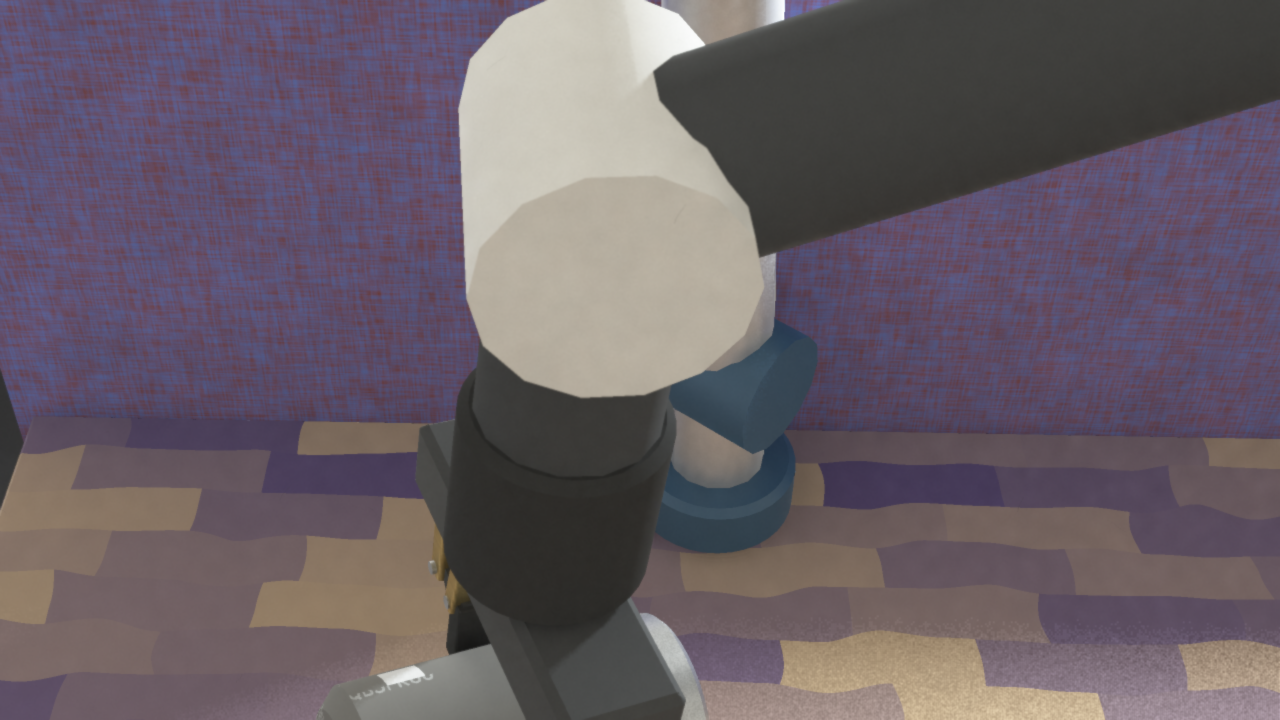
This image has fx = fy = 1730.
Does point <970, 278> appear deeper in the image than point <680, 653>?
yes

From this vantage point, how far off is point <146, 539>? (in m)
It's roughly 0.911 metres from the lens.

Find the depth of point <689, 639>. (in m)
Roughly 0.874 metres.

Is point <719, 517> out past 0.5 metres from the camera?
yes

